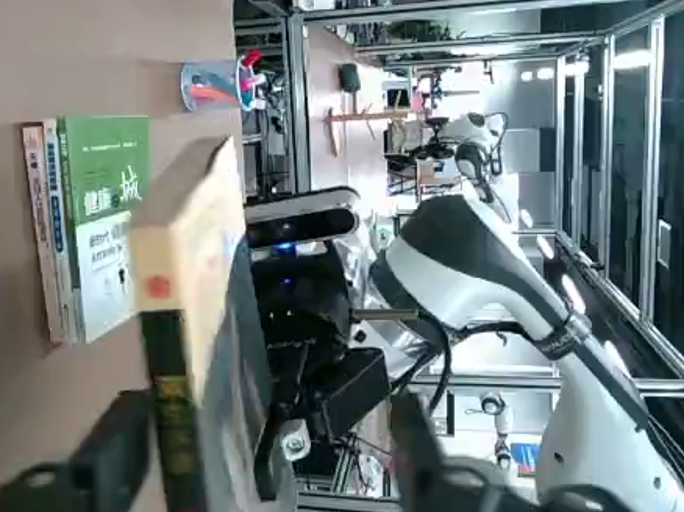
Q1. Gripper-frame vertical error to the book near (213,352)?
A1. Up: 21 mm

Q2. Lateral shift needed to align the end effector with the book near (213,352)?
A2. Left: 14 mm

